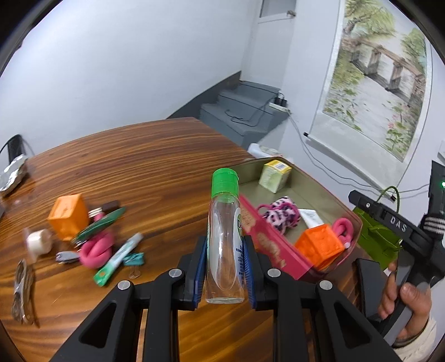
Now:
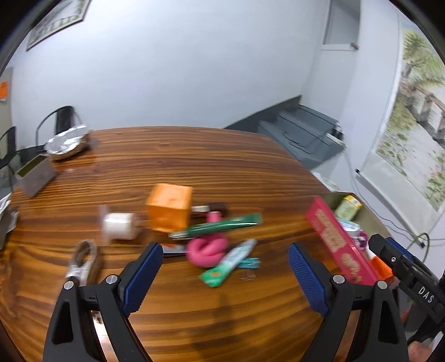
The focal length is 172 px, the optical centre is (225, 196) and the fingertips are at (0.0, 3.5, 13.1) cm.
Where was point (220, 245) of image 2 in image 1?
[103, 245]
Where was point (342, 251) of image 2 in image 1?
[256, 231]
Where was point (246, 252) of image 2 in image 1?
[129, 248]
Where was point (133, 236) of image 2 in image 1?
[47, 250]
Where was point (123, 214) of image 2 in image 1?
[37, 232]
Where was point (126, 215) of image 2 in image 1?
[39, 233]
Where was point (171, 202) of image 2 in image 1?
[64, 212]
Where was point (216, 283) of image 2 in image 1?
[103, 283]
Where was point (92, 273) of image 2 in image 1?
[27, 287]
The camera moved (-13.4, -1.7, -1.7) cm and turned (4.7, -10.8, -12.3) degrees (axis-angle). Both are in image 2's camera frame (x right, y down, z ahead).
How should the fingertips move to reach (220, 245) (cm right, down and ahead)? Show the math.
Match in image 1: (103, 245)
Lens distortion: too large to triangulate
Estimated depth ≈ 22.5 cm
Right of the camera ≈ -0.6 cm
Down from the camera ≈ 6.7 cm
From the fingertips = (right, down, depth) − fingertips = (-0.6, 6.7, 22.5) − (0.0, 3.5, 13.1) = (-0.6, 3.2, 9.4) cm
Is that point where the fingertips would close? no
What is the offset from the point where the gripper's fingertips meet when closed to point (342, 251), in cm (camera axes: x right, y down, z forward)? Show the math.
Match in image 1: (256, 231)
Lens distortion: too large to triangulate
Estimated depth ≈ 24.3 cm
Right of the camera ≈ 21.1 cm
Down from the camera ≈ 9.9 cm
From the fingertips = (right, down, depth) − fingertips = (21.1, 9.9, 24.3) − (0.0, 3.5, 13.1) = (21.1, 6.4, 11.2) cm
Is that point where the fingertips would close? no
